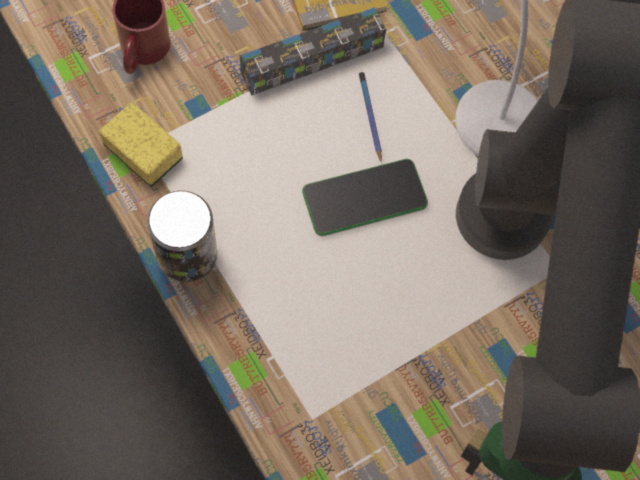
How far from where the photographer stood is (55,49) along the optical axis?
1.42 m

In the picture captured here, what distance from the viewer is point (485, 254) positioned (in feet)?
4.36

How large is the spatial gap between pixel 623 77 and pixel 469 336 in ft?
1.75

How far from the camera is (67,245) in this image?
2.17m

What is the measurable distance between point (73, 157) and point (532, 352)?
1.25 m

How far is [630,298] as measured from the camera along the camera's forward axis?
1.32m

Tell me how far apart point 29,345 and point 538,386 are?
1.41 meters

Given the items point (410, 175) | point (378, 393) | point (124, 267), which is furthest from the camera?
point (124, 267)

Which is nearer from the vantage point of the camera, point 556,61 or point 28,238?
point 556,61

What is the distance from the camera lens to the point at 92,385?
2064mm

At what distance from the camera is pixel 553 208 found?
121.5 centimetres

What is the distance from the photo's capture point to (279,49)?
1.38 m

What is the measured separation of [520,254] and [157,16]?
0.56 meters

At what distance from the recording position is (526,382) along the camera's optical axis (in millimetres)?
885

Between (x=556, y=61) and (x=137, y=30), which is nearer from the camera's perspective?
(x=556, y=61)

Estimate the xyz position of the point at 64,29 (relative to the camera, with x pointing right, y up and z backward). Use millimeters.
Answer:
(-337, 277, -1434)

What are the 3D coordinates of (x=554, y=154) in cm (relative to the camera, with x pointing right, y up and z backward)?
(22.2, 8.1, -103.1)
